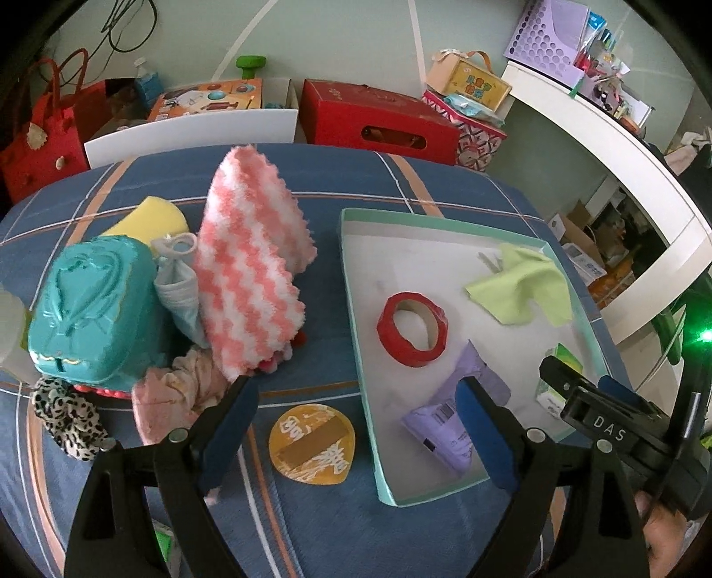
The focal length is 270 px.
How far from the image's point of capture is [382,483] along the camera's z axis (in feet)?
0.43

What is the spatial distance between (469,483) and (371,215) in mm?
232

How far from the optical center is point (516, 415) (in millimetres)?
193

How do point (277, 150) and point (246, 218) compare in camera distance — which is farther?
point (277, 150)

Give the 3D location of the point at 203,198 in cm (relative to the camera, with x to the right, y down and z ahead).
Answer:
(-16.2, -11.6, 24.5)

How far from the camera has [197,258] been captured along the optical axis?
137mm

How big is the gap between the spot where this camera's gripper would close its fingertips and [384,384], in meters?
0.06

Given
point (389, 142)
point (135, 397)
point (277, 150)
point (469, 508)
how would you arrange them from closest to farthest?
point (135, 397) → point (469, 508) → point (277, 150) → point (389, 142)

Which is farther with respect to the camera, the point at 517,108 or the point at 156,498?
the point at 517,108

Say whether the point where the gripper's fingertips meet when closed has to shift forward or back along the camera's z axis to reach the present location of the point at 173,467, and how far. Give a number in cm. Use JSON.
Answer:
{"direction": "back", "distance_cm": 7.8}

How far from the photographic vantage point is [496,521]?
140mm

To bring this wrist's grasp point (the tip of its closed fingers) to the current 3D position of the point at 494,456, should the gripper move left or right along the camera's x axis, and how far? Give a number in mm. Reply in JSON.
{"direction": "right", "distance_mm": 45}

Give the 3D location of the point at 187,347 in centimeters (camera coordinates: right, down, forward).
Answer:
(-10.6, 2.6, 15.0)

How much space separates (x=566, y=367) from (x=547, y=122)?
1.17 meters

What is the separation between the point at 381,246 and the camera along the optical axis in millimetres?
254

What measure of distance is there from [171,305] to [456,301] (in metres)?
0.23

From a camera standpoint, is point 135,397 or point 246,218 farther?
point 246,218

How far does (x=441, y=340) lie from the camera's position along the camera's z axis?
19.6 centimetres

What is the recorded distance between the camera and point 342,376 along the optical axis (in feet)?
0.60

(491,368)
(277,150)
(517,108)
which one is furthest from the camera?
(517,108)

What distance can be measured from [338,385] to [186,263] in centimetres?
12.4

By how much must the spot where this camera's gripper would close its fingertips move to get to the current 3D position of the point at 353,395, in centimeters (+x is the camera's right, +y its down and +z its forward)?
(0.0, 2.6, 4.8)

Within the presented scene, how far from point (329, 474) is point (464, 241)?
0.27 metres

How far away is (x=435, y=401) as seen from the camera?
0.557 ft

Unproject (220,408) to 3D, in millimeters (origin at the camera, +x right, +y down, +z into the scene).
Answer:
(-46, 35, 81)

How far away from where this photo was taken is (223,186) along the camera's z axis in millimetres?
128

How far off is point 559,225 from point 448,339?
2.119 ft
